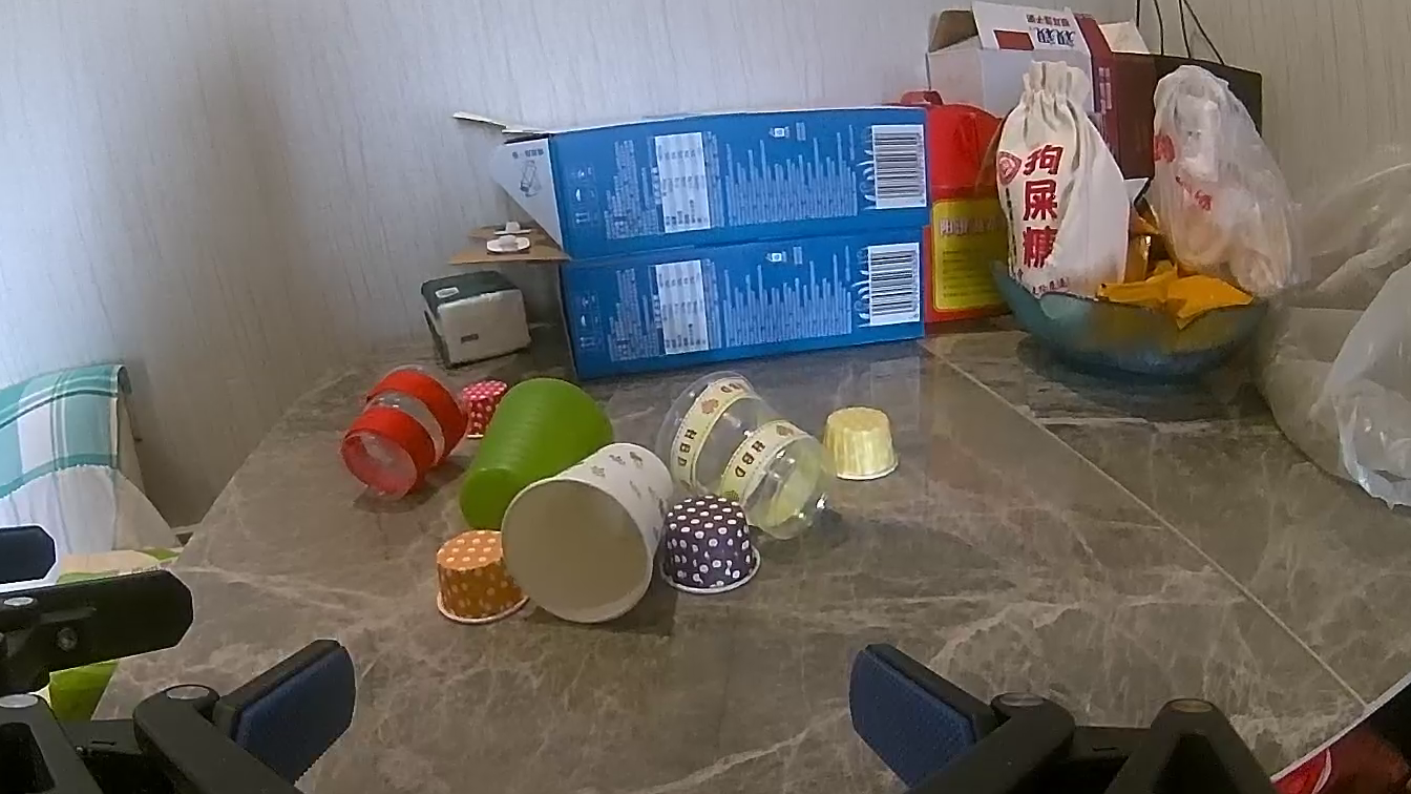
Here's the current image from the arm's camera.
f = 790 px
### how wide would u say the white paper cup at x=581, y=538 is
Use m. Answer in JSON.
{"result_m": 0.081}

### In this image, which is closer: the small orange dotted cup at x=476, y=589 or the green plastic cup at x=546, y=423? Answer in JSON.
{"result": "small orange dotted cup"}

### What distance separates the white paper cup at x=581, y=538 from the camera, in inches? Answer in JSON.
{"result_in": 13.4}

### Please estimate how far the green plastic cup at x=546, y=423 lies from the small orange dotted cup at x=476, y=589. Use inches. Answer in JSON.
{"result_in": 4.2}

